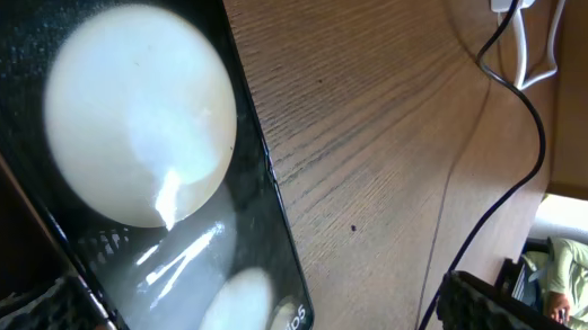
Say whether point (385, 87) sits closer to the lens than point (78, 220) does. Answer yes or no.
=> no
Point to a person, then give the depth in cm.
=> (584, 282), 169.7 centimeters
